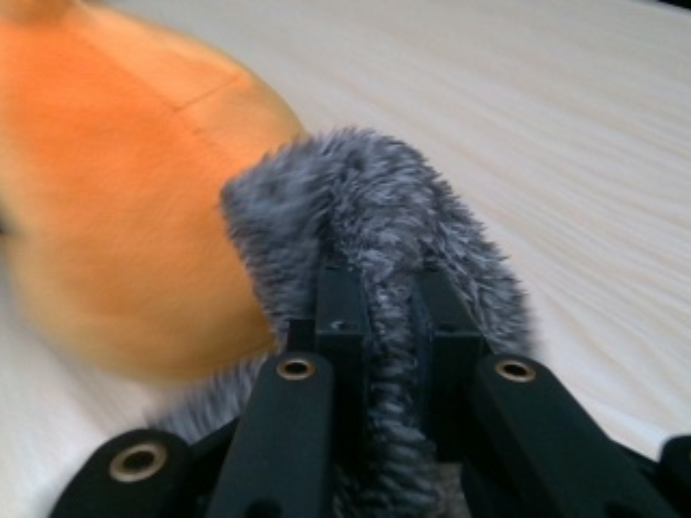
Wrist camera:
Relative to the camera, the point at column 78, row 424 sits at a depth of 182 mm.
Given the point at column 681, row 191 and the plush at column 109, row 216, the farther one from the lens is the point at column 681, row 191.
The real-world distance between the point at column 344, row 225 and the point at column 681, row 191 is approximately 236 mm.
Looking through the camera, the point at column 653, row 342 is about 203 mm away.
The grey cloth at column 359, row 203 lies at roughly 121 mm from the camera.
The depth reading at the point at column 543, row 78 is 341 mm.
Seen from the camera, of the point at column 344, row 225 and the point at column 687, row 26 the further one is the point at column 687, row 26.
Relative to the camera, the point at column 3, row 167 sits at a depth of 129 mm.
